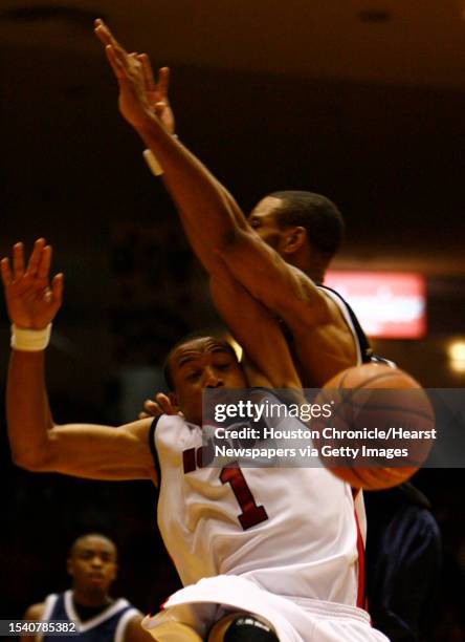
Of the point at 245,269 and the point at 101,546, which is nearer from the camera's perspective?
the point at 245,269

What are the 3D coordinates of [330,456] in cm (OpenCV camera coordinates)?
(24, 33, 602)

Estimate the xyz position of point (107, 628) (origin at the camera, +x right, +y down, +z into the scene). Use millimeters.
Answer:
(-629, 1545, 12547)

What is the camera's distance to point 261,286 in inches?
248

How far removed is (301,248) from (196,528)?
3.81ft

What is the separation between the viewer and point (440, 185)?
1623 cm

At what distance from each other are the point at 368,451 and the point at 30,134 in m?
9.94

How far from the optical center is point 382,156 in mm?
16078

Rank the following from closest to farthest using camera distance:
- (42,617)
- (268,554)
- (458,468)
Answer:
(268,554) < (42,617) < (458,468)

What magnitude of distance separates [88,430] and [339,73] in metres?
8.05

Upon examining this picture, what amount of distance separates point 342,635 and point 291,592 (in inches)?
6.7

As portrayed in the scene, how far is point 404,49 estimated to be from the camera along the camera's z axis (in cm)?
1399

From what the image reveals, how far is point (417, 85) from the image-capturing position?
1476 centimetres

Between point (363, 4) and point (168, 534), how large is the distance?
23.4 ft

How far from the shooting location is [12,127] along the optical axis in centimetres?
1559

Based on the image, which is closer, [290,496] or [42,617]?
[290,496]

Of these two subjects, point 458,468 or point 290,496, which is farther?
point 458,468

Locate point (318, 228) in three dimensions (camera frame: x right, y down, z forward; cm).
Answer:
(25, -26, 709)

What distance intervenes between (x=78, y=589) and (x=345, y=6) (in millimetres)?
3332

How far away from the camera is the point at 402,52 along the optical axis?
14.1m

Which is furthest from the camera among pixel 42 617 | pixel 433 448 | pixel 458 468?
pixel 458 468

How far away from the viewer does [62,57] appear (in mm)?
14148

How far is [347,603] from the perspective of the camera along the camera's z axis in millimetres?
6031
